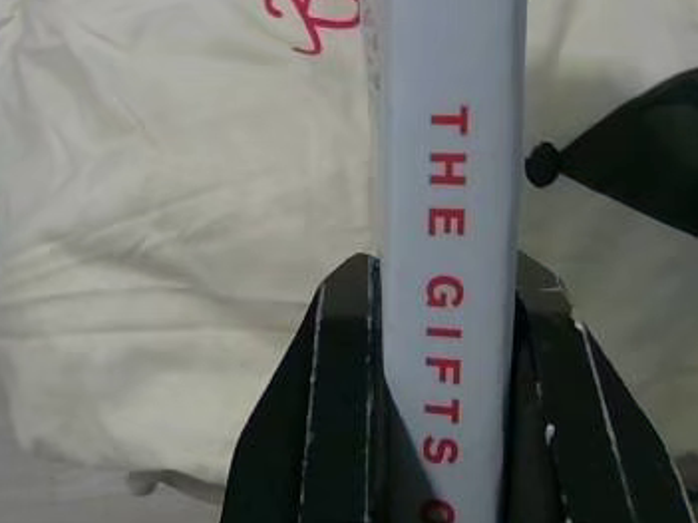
What depth would a depth sensor at the camera report for the thin white book at pixel (448,14)?
About 68 mm.

Looking from the camera, how much further away is the spot at (191,249) than the spot at (424,331)?
About 269 mm.

Which of these two is further from the camera: the spot at (213,273), the spot at (408,138)?
The spot at (213,273).

